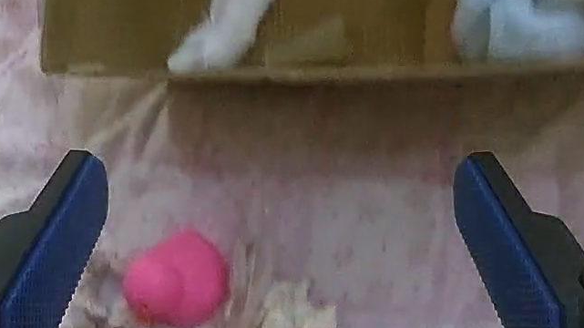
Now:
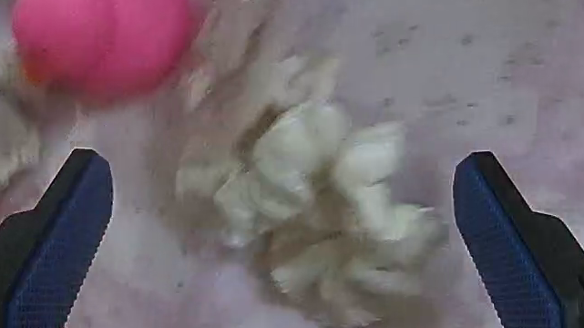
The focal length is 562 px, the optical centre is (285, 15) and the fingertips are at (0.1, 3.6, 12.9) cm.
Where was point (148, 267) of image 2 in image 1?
out of view
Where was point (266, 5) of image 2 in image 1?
[255, 256]
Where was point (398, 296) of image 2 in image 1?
out of view
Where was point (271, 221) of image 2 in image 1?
out of view
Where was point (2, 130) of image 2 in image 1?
out of view
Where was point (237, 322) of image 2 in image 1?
out of view
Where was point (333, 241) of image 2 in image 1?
out of view
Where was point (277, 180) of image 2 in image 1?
out of view
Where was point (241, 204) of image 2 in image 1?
out of view
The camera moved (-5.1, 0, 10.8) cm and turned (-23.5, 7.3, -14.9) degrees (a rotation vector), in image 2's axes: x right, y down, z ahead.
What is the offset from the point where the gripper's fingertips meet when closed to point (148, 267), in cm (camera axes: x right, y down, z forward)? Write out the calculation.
Same point in image 1: out of view, so can't triangulate
Estimated depth ~ 13.3 cm
Right of the camera ~ -3.5 cm
Down from the camera ~ 6.6 cm
From the fingertips = (right, down, depth) - fingertips = (-3.5, 6.6, 13.3) - (0.1, 3.6, 12.9) = (-3.6, 3.0, 0.4) cm
Would the fingertips close on that exact spot? no
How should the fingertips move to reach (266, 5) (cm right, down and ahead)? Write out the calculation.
Same point in image 1: (255, 256)
Lens distortion: too large to triangulate
Estimated depth ~ 12.2 cm
Right of the camera = (x - centre x) * depth / focal length = (266 - 285) * 12.2 / 562 = -0.4 cm
Down from the camera = (y - centre y) * depth / focal length = (5 - 15) * 12.2 / 562 = -0.2 cm
From the fingertips = (right, down, depth) - fingertips = (-0.4, -0.2, 12.2) - (0.1, 3.6, 12.9) = (-0.5, -3.8, -0.7) cm
Would the fingertips close on that exact spot? no
